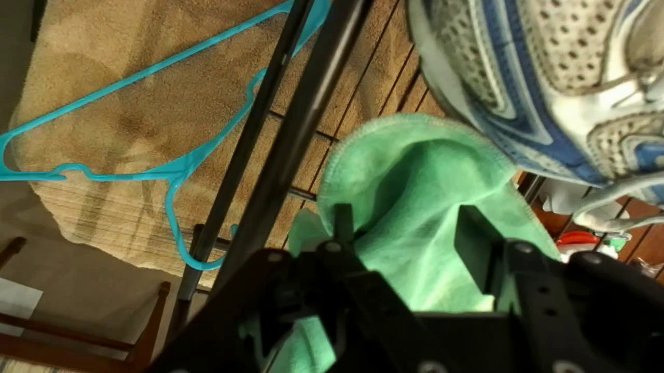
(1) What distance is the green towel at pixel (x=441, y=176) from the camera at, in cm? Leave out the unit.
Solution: 16.3
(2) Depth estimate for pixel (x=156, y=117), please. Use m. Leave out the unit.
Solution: 0.438
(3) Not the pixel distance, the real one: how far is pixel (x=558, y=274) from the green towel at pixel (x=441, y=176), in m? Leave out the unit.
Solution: 0.060
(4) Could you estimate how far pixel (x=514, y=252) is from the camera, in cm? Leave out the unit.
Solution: 12.2
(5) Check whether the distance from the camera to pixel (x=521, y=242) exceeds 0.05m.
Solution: Yes
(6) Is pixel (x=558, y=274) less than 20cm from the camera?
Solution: Yes
